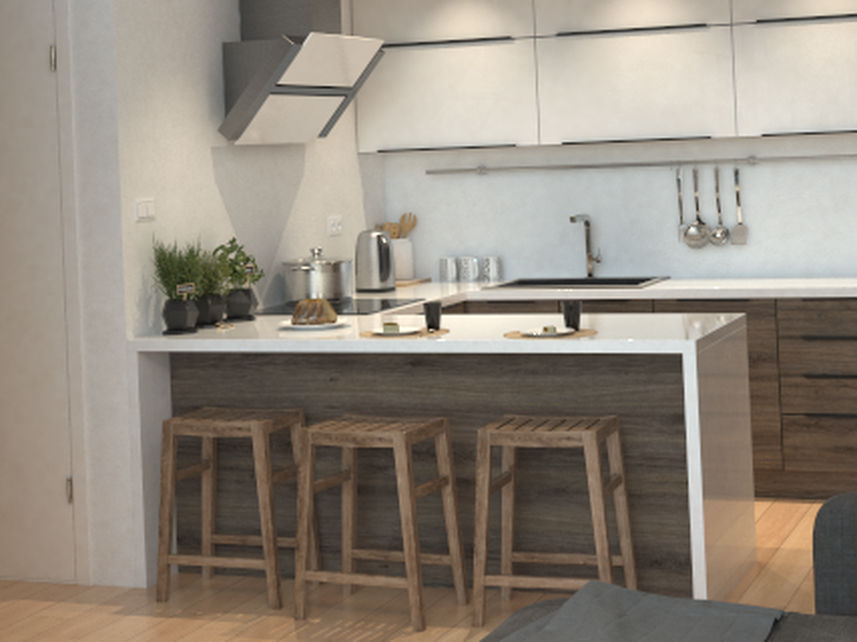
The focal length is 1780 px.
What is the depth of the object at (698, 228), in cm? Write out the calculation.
Edge pixels: (716, 165), (716, 245)
True size: about 34.7 cm
Size in pixels = 245 - 165 = 80 px
Depth = focal length * true size / size in pixels = 1780 * 34.7 / 80 = 772.1 cm
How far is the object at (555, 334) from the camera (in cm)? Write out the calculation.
Edge pixels: (504, 335), (595, 331)
True size: about 29.5 cm
Size in pixels = sqrt((595 - 504)^2 + (335 - 331)^2) = 91 px
Depth = focal length * true size / size in pixels = 1780 * 29.5 / 91 = 577.0 cm
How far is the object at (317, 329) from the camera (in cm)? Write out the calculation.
Edge pixels: (277, 326), (355, 325)
True size: about 27.5 cm
Size in pixels = sqrt((355 - 277)^2 + (326 - 325)^2) = 78 px
Depth = focal length * true size / size in pixels = 1780 * 27.5 / 78 = 627.6 cm
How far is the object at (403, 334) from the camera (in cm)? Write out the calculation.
Edge pixels: (363, 334), (445, 335)
True size: about 27.4 cm
Size in pixels = sqrt((445 - 363)^2 + (335 - 334)^2) = 82 px
Depth = focal length * true size / size in pixels = 1780 * 27.4 / 82 = 594.8 cm
